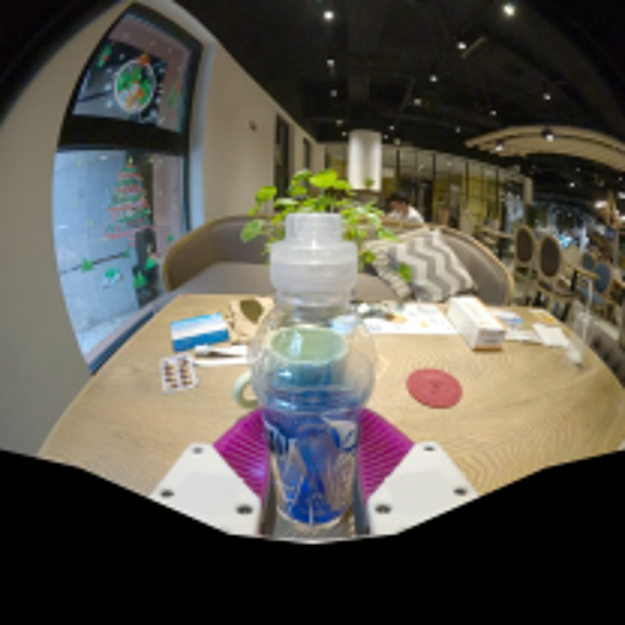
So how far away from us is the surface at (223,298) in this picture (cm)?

~63.5 cm

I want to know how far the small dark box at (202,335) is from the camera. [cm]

~43.0 cm

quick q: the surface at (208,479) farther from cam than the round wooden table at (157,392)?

no

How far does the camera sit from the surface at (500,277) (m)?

~1.093 m

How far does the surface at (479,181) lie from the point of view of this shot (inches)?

~200.4 in

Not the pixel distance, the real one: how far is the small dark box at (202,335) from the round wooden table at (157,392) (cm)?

~13.8 cm

